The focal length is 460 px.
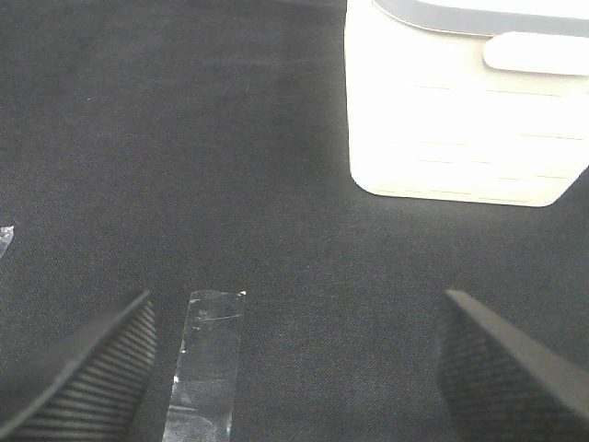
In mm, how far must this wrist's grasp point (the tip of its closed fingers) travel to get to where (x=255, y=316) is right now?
268

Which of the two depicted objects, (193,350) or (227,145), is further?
(227,145)

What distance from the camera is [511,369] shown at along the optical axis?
0.08 meters

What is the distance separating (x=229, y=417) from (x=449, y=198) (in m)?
0.29

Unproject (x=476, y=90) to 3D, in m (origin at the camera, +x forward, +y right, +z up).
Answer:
(0.362, 0.142, 0.089)

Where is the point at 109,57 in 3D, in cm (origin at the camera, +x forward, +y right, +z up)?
(58.6, -23.3, 18.6)

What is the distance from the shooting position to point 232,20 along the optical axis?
2.171 ft

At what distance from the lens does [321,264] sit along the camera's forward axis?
41.5 cm

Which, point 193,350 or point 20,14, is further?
point 20,14

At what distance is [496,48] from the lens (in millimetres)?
326

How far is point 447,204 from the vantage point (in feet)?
1.54

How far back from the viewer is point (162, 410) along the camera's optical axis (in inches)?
13.00

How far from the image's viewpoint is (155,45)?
0.61 meters

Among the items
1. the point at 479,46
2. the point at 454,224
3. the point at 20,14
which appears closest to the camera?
the point at 479,46

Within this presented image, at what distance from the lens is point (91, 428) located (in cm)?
8.5

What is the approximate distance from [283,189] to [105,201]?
17.2 cm

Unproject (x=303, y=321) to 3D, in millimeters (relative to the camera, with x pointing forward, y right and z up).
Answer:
(379, 7, -96)

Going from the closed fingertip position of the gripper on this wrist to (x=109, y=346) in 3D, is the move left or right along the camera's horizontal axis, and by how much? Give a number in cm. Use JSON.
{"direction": "left", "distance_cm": 3.7}

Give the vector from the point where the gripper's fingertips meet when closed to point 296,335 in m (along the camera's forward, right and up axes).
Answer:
(0.251, 0.001, -0.074)

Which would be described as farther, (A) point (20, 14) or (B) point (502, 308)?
(A) point (20, 14)

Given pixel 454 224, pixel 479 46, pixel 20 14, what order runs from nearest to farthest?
pixel 479 46 < pixel 454 224 < pixel 20 14

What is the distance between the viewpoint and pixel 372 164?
1.447ft

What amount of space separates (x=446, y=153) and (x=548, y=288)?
15.1 centimetres

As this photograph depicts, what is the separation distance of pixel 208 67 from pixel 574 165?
42.3 centimetres

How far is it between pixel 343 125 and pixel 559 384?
47.6cm

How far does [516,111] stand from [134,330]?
364mm

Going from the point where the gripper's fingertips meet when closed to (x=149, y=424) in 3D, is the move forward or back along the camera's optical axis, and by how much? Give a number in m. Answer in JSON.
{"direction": "forward", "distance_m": 0.204}
